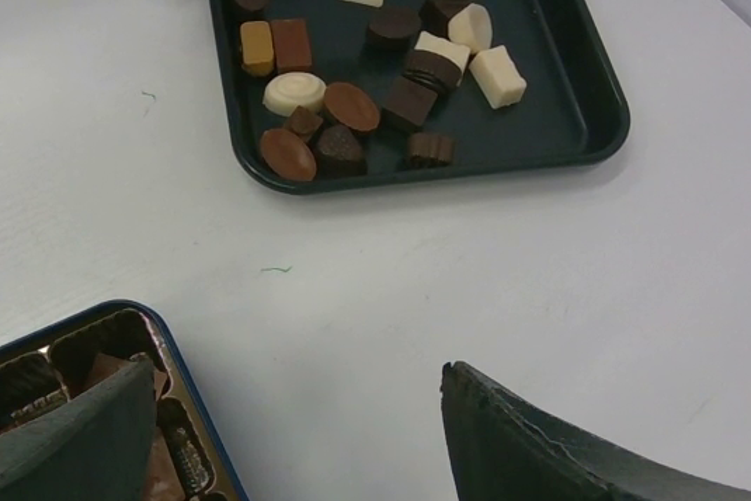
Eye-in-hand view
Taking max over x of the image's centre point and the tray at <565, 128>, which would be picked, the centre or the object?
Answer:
the object
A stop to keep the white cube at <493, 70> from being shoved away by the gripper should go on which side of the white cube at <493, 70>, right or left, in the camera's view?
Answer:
right
